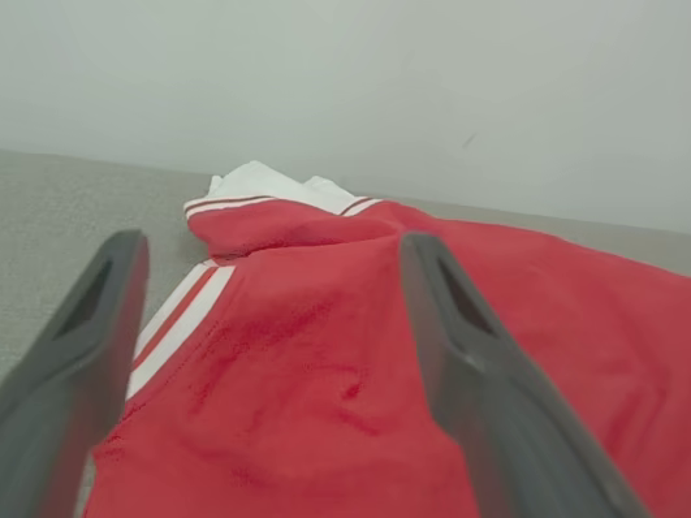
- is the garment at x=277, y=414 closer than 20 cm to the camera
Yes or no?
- no
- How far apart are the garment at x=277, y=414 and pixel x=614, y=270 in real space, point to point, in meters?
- roughly 0.25 m
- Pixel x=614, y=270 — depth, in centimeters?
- roughly 41 cm
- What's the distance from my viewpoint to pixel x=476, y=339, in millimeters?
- roughly 86 mm
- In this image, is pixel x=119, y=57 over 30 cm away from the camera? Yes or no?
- yes
